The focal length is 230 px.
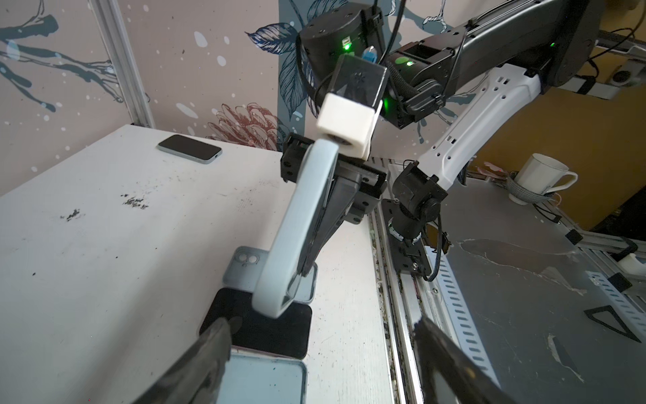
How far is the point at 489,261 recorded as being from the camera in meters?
0.487

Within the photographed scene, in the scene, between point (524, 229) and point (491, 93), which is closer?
point (491, 93)

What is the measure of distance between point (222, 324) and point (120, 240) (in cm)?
43.4

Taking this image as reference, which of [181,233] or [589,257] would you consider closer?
[181,233]

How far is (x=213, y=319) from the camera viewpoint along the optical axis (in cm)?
31.5

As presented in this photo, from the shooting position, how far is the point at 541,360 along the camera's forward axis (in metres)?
0.352

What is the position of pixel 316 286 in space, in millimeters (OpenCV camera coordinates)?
(-9, 142, 386)

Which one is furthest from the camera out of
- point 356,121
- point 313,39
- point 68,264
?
point 68,264

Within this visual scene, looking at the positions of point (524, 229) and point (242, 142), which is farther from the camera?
point (242, 142)

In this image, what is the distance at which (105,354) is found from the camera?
0.276 m

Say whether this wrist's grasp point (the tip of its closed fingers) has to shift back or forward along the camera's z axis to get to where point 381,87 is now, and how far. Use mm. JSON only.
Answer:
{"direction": "forward", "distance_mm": 32}

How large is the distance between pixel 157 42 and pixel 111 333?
638 millimetres

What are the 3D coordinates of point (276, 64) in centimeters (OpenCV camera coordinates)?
(-11.8, -32.6, 59.7)

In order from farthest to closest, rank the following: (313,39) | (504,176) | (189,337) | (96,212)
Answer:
(504,176) > (96,212) > (189,337) > (313,39)

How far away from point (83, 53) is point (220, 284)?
0.627 meters

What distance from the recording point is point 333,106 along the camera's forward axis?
0.126 meters

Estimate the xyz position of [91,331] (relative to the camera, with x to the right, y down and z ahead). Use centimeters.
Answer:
(-29.5, 16.1, 29.1)

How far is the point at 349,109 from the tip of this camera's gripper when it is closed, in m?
0.102

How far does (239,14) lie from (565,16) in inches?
23.29

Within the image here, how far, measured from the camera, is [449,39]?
0.876ft

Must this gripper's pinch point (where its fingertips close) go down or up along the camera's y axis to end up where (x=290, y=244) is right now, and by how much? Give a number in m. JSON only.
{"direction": "up", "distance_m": 0.033}

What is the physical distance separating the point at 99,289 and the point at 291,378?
30.1 centimetres

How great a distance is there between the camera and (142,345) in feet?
0.945

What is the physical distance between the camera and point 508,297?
1.409ft

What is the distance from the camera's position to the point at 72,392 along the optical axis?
0.816ft

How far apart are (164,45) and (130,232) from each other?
18.72 inches

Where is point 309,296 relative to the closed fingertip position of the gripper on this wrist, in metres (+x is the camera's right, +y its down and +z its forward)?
(-0.019, 0.100, 0.277)
